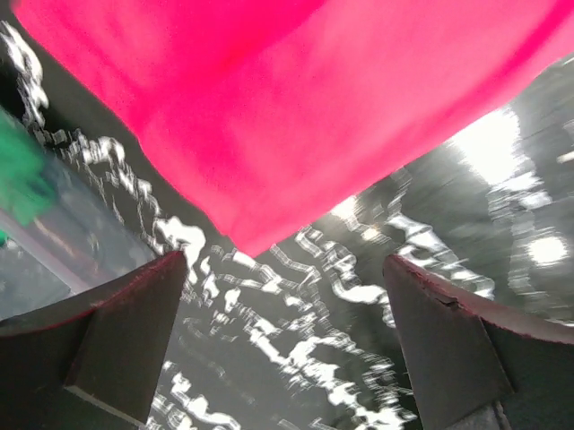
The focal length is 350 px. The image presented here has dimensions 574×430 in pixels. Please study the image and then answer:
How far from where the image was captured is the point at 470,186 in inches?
8.48

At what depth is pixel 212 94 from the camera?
0.668ft

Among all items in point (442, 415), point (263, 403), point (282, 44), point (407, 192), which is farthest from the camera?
point (263, 403)

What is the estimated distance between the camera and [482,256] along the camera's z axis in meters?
0.237

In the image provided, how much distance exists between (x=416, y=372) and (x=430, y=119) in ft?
0.471

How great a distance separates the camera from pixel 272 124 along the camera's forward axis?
20.8cm

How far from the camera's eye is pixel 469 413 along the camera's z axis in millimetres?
80

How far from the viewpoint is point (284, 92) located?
0.200 m

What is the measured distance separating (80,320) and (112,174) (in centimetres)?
18.9

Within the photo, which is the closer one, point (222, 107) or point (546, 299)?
point (222, 107)

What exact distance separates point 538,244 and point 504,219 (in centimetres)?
3.1

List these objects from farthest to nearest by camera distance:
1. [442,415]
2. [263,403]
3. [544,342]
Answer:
[263,403] → [442,415] → [544,342]

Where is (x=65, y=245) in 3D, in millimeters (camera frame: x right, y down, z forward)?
(-176, 21, 273)

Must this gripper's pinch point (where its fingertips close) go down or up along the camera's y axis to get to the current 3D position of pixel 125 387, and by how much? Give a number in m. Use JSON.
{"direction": "down", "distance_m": 0.028}

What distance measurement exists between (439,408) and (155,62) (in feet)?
0.707

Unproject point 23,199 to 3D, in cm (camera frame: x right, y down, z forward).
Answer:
(-17.2, -1.2, 22.5)

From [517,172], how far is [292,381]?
0.248m

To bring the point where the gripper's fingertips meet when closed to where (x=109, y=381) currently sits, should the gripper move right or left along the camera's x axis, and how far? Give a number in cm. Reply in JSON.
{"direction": "left", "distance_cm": 4.4}

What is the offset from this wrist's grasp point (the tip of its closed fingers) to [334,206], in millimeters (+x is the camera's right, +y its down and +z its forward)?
(33, -27, 81)

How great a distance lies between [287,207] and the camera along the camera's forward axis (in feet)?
0.763

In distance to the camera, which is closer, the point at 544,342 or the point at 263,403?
the point at 544,342

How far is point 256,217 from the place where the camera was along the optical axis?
9.30 inches

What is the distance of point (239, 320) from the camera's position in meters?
0.291

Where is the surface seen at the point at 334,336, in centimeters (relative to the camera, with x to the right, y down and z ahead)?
(3.8, 9.7, 28.7)

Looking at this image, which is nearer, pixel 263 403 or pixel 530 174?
pixel 530 174

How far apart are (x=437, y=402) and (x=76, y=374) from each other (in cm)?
9.2

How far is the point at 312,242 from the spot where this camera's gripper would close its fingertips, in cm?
10.0
